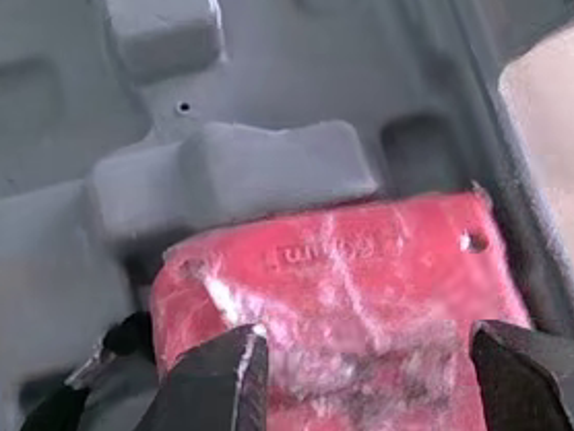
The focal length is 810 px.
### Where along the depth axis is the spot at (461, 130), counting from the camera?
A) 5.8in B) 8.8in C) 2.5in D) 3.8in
A

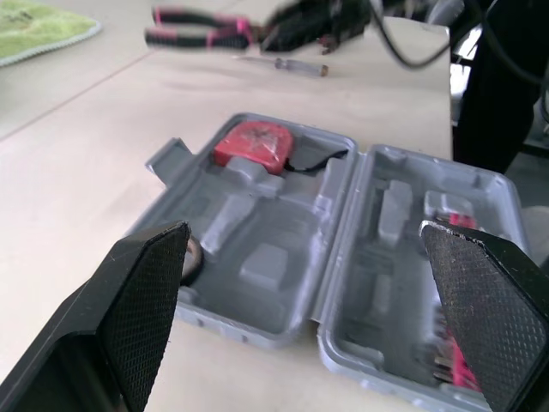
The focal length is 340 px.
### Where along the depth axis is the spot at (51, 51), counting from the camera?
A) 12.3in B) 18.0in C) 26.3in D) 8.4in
B

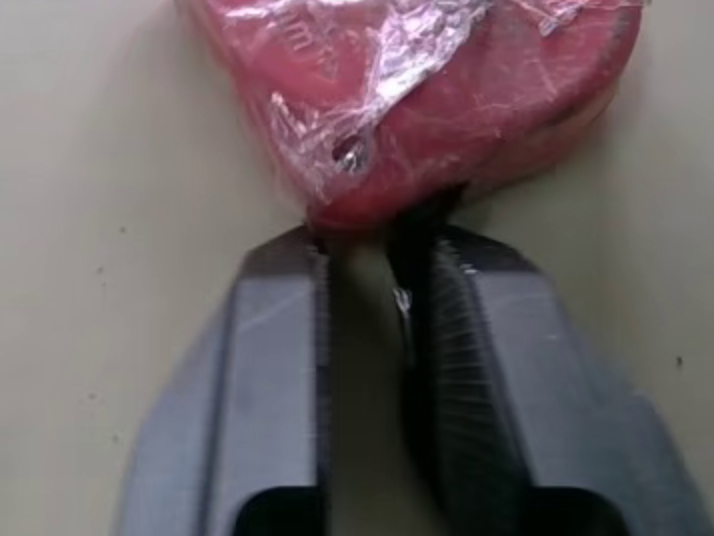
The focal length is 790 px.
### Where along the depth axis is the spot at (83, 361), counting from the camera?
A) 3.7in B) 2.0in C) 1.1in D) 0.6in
A

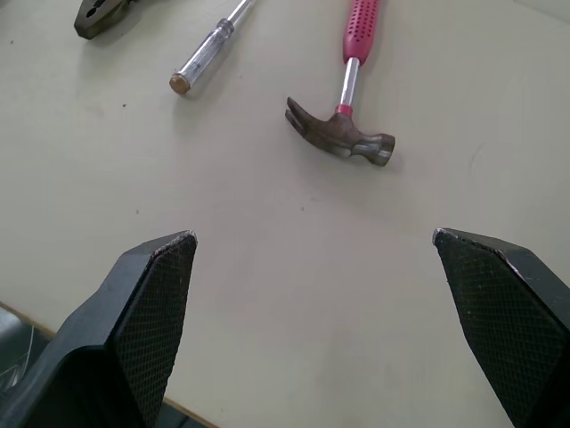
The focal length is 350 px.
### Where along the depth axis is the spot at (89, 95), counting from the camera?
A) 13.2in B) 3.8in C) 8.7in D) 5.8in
C

